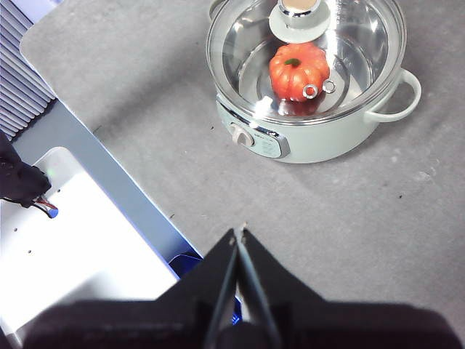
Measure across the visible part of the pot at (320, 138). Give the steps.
Actual size ≈ 23.9 cm
Edge pixels: (214, 82), (419, 82)
Size in pixels = 419 - 214 = 205 px
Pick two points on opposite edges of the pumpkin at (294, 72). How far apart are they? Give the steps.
Actual size ≈ 7.9 cm
Edge pixels: (269, 75), (329, 70)
Size in pixels = √((329 - 269)² + (75 - 70)²) = 60 px
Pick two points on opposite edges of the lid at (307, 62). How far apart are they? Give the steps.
Actual size ≈ 22.9 cm
Edge pixels: (208, 62), (399, 62)
Size in pixels = 399 - 208 = 191 px
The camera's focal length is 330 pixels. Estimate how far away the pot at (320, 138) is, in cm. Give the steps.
Distance from the camera = focal length · actual size / size in pixels = 330 · 23.9 / 205 = 38.5 cm
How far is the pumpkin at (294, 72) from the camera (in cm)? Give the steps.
Distance from the camera = focal length · actual size / size in pixels = 330 · 7.9 / 60 = 43.5 cm
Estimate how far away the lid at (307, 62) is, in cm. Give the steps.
Distance from the camera = focal length · actual size / size in pixels = 330 · 22.9 / 191 = 39.6 cm
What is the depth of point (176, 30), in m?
0.630
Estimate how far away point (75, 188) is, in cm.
55.2
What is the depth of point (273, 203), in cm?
47.9
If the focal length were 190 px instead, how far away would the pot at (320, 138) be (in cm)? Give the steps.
Distance from the camera = focal length · actual size / size in pixels = 190 · 23.9 / 205 = 22.2 cm
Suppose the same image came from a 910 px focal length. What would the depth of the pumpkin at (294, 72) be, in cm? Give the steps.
Distance from the camera = focal length · actual size / size in pixels = 910 · 7.9 / 60 = 119.8 cm
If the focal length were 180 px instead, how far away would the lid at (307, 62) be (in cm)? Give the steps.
Distance from the camera = focal length · actual size / size in pixels = 180 · 22.9 / 191 = 21.6 cm
